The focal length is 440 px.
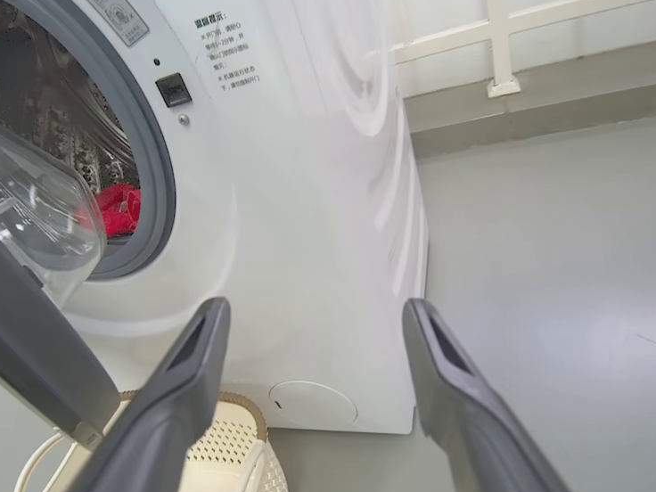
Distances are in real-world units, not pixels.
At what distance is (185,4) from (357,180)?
0.21m

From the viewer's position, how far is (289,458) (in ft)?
1.90

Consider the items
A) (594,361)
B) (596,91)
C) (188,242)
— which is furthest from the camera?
(596,91)

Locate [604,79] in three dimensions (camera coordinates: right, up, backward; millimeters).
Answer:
(632, 381, -1063)

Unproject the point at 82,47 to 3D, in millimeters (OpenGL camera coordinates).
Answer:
(-183, 147, -322)

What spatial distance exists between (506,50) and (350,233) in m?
0.95

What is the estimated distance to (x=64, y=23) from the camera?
1.034 ft

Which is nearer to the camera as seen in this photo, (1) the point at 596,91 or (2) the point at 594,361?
(2) the point at 594,361

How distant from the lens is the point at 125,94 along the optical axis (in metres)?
0.34

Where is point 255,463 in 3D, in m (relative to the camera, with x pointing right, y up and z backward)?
(-0.073, -0.215, -0.418)

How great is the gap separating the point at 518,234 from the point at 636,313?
0.25 m

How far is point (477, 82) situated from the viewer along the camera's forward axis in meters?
1.26

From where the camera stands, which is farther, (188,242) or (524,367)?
(524,367)

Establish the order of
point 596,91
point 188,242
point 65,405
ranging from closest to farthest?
point 65,405, point 188,242, point 596,91

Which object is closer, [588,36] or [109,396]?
[109,396]

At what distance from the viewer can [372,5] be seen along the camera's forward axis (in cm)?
58.3

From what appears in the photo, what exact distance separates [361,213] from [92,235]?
24.4 centimetres

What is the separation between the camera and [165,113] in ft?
1.14

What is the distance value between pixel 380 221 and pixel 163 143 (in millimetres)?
237

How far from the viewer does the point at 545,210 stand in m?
0.86

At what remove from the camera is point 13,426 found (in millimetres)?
805

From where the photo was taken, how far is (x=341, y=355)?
0.46 metres

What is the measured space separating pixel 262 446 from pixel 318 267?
0.20m
